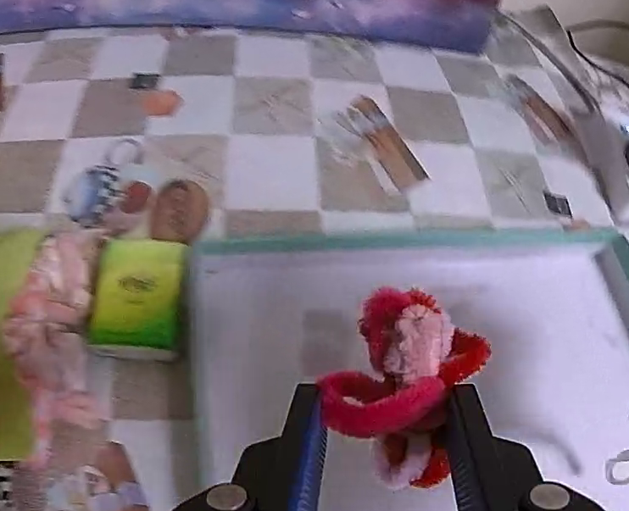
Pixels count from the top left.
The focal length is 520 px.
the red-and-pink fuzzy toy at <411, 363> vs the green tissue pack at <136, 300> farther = the green tissue pack
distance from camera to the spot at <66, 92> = 37.2 centimeters
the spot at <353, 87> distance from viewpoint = 40.9 centimeters
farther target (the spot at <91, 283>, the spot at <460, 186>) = the spot at <460, 186>
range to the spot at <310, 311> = 29.4 centimeters
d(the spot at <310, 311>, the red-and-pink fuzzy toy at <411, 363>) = 18.0 centimeters
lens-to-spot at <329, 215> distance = 33.7 centimeters
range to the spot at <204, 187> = 33.6 centimeters
